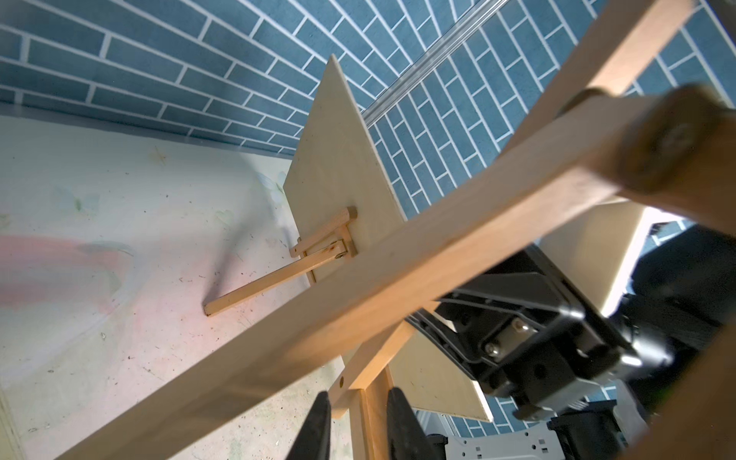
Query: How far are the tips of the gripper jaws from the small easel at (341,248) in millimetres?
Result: 293
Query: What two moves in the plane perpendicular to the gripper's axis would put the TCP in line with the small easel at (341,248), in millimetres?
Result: 27 left and 88 down
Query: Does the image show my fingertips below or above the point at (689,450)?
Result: above
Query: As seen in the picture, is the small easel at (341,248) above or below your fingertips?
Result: above
